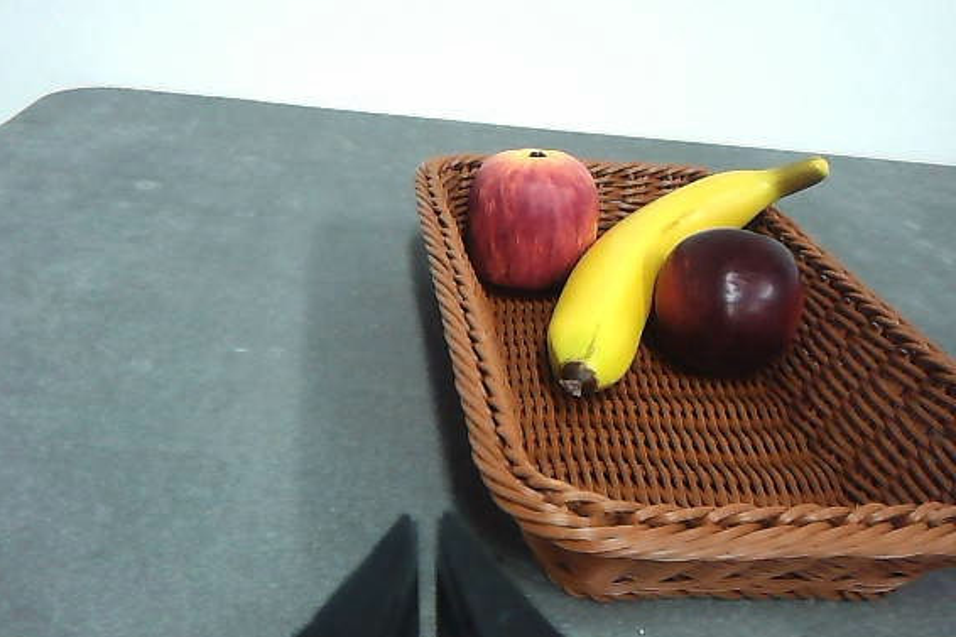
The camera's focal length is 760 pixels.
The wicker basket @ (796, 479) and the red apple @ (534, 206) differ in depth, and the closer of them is the wicker basket.
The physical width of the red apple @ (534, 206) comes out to 6.5 cm.
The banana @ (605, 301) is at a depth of 33.8 cm.
